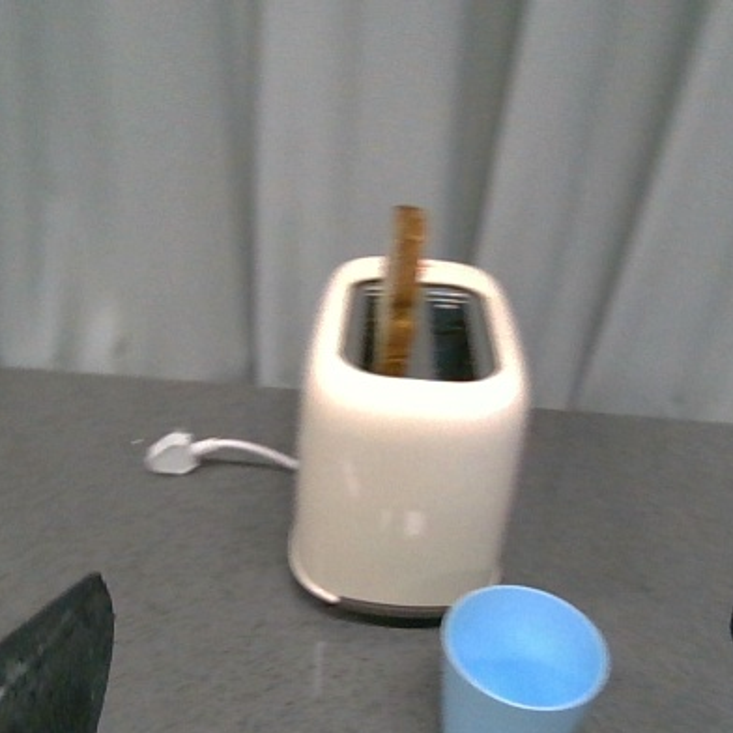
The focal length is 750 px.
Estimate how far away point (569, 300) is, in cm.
66.6
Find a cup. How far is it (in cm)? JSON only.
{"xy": [524, 655], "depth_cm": 41.8}
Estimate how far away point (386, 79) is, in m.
0.58
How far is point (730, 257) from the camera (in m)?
0.62
